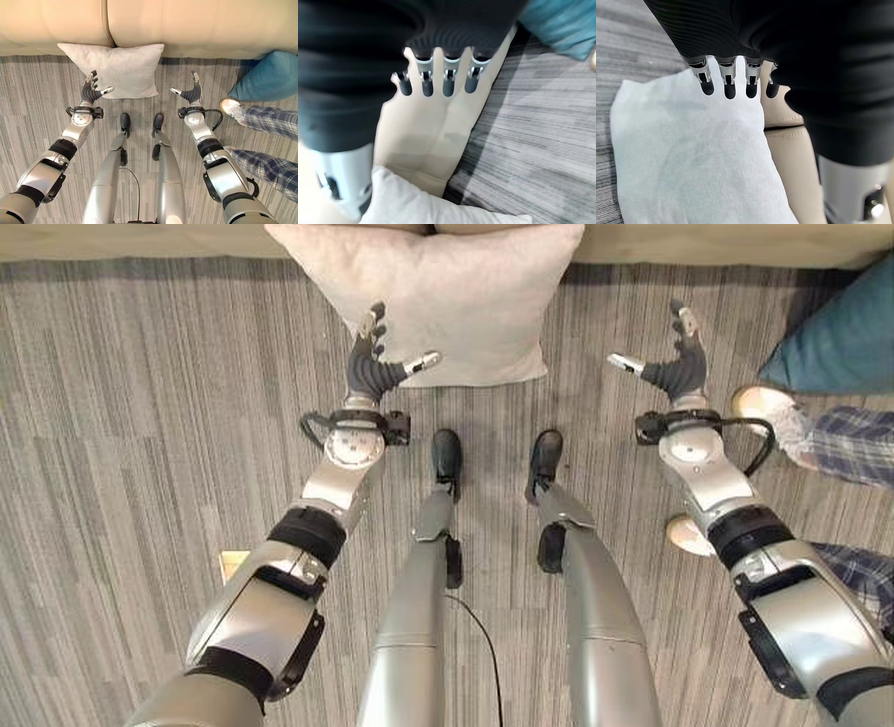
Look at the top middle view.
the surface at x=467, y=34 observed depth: 6.9 centimeters
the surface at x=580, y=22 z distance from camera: 40.8 centimeters
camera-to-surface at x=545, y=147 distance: 42.3 centimeters
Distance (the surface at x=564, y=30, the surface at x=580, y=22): 4.0 centimeters
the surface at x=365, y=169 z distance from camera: 7.3 centimeters
